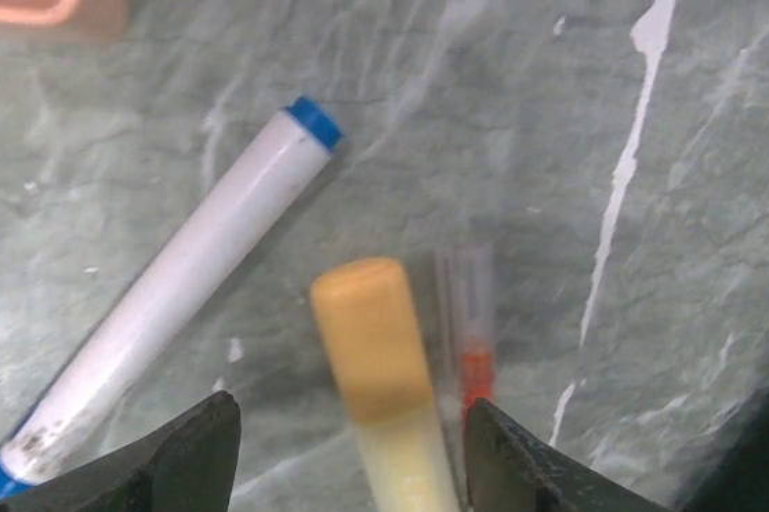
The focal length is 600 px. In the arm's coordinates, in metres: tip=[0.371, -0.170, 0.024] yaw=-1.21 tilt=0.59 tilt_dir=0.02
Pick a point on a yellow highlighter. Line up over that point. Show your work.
Yellow highlighter: at (362, 302)
Where the gripper would land: (348, 399)
Offset right in the image: about 0.003 m
Offset up in the image: about 0.027 m
Image right, in the arm's axes = (cos(yaw), sin(yaw)) = (cos(-1.21), sin(-1.21)) = (0.353, -0.936)
Image up, in the arm's axes = (-sin(yaw), cos(yaw)) = (0.936, 0.353)
Move = offset right * image right + offset up * image up = 0.003 * (0.353, -0.936) + 0.027 * (0.936, 0.353) = (0.026, 0.007) m
Goal = tip + move = (0.371, -0.170) + (0.026, 0.007) = (0.397, -0.163) m
Distance to move = sqrt(0.026^2 + 0.007^2) = 0.027 m
Lined up before moving (within 0.02 m)? 0.027 >= 0.02, so no
